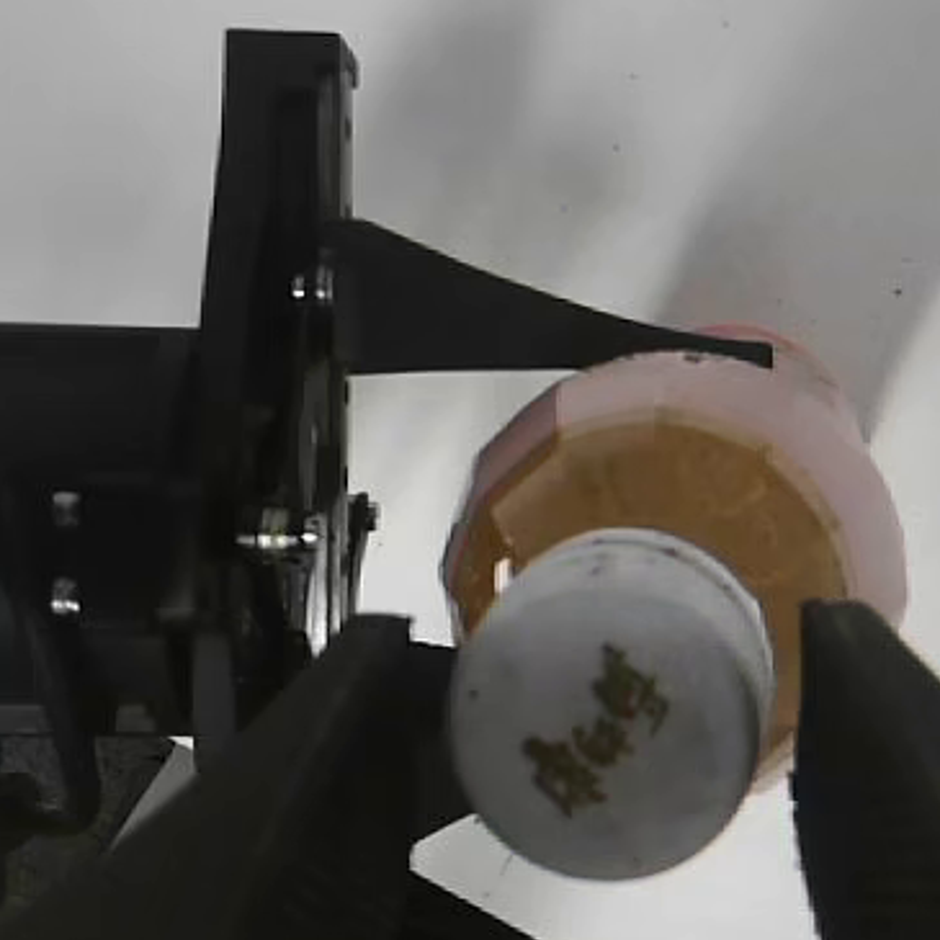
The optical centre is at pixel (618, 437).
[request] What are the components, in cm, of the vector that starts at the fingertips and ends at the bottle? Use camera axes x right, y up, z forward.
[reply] (-0.1, 0.9, -0.6)
